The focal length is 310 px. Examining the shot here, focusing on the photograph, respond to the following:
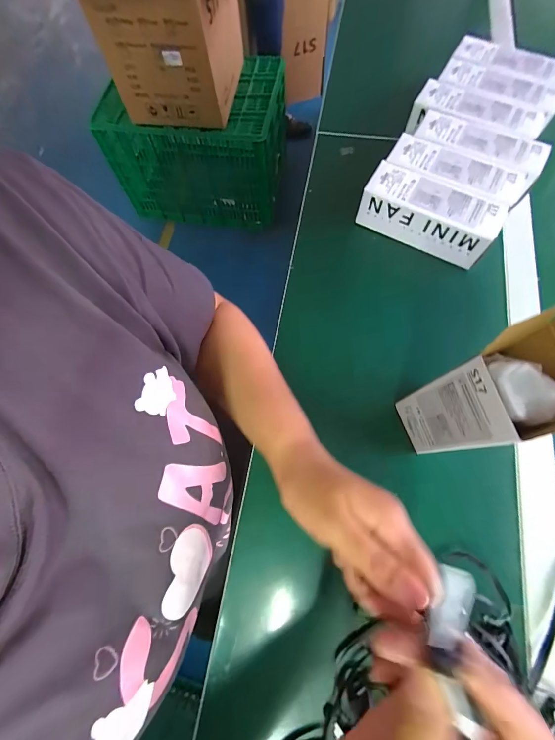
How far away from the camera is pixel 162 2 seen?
783 mm

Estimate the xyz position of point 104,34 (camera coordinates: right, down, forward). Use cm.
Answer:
(-48.0, -93.1, 86.9)

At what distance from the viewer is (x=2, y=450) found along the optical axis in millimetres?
142

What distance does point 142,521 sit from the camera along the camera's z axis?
19.0cm

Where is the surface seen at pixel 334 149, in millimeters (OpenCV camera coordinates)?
(94, -367, 521)

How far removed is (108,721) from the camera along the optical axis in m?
0.169

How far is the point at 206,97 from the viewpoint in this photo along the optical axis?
3.255ft

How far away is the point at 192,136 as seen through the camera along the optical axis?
3.649 feet

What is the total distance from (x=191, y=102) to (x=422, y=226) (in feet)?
3.355

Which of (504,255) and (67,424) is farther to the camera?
(504,255)

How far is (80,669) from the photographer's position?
16.3 cm

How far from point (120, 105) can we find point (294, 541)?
1.480 m

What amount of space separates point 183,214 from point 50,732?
159.0 centimetres

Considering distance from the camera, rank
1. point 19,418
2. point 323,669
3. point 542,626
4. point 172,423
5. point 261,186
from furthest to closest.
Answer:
point 261,186 > point 323,669 > point 542,626 > point 172,423 > point 19,418

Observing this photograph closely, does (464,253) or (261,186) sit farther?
(261,186)

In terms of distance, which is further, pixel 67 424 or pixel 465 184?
pixel 465 184

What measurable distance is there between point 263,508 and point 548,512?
0.305 metres

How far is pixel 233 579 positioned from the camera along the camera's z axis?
1.114 feet

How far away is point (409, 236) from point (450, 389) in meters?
0.278

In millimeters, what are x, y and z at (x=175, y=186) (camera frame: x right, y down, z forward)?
(-428, -771, 1318)

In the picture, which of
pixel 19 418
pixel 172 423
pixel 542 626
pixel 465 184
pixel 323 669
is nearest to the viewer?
pixel 19 418

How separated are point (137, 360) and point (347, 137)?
555mm

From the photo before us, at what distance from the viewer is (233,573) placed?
1.122 feet
